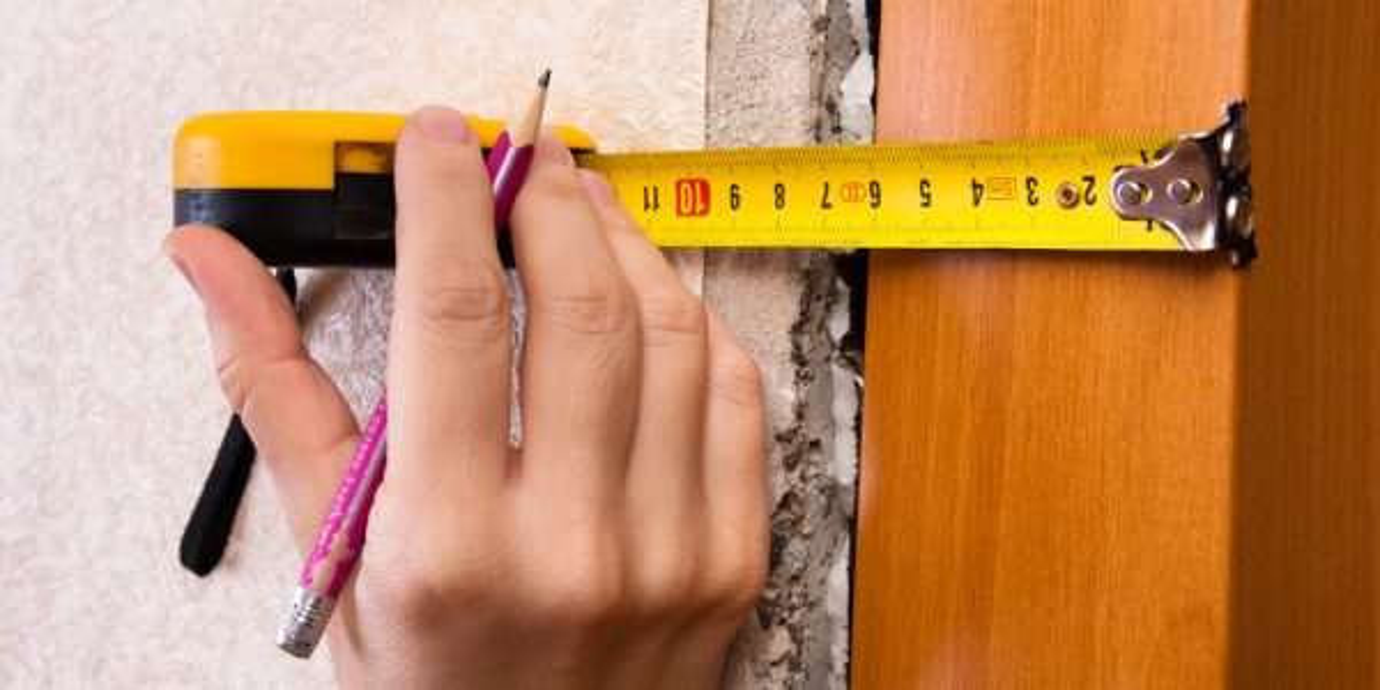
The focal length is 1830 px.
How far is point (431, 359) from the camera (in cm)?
31.7
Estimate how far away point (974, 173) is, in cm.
33.3
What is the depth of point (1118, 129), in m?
0.321
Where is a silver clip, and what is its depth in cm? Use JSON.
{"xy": [1197, 189], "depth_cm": 31.3}
